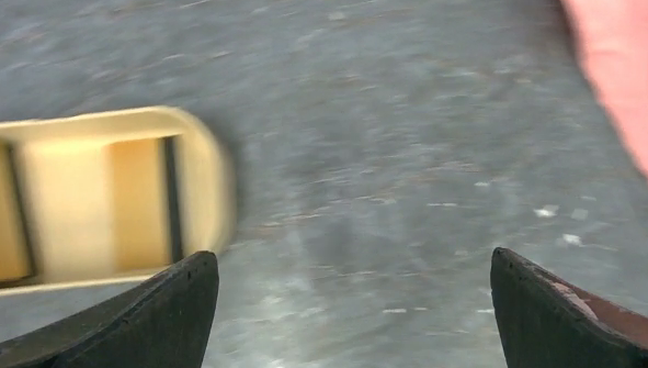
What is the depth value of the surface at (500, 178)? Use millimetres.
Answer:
The camera is 313 mm from the surface at (500, 178).
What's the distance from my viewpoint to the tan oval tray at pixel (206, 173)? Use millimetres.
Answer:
It's about 318 mm away.
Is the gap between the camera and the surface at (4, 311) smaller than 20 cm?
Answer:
no
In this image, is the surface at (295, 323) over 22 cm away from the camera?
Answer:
yes
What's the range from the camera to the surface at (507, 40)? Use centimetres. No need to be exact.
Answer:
33 cm, roughly.
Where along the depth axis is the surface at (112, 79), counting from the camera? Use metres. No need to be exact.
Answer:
That's 0.34 m.
